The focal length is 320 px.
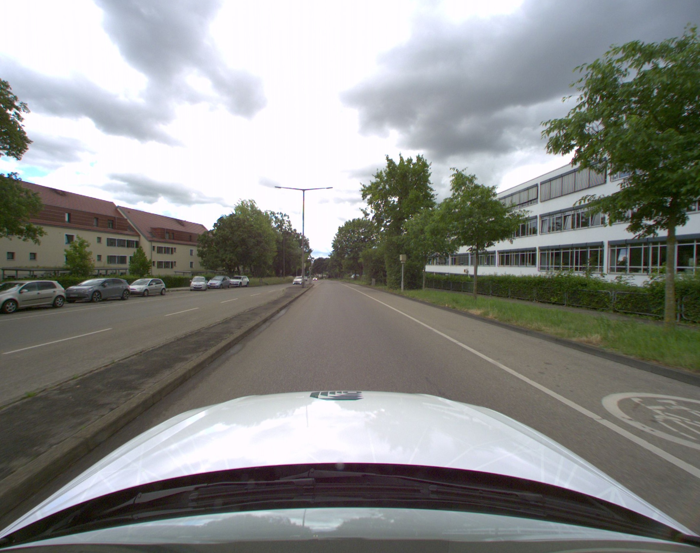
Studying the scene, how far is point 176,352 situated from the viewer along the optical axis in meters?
5.69

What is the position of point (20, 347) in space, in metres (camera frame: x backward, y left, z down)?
(-6.78, 7.53, 1.60)

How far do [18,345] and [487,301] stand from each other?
1485cm

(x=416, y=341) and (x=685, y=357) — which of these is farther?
(x=416, y=341)

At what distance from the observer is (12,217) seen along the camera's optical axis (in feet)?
71.0

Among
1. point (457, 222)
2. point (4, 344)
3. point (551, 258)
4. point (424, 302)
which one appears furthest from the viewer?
point (551, 258)

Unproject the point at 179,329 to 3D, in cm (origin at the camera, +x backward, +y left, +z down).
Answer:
(-897, 501, 154)

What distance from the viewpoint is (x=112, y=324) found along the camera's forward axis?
33.6 feet

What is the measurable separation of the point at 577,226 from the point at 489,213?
3127 cm

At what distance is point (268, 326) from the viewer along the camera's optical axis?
9333mm

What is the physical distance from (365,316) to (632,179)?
7.82 metres

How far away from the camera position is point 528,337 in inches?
308

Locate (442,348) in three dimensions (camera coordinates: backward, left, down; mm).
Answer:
(-6537, -1844, 1444)

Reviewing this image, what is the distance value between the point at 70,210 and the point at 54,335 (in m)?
48.1

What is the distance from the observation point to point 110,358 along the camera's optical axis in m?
5.75

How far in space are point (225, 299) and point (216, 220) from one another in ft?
98.6

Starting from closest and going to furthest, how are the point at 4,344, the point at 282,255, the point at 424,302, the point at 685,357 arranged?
the point at 685,357 → the point at 4,344 → the point at 424,302 → the point at 282,255

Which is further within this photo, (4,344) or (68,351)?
(4,344)

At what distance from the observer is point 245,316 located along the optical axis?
35.2ft

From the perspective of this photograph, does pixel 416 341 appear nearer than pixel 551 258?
Yes

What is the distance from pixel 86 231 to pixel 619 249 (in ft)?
211

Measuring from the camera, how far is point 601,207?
299 inches

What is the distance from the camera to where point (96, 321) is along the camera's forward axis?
10.8m
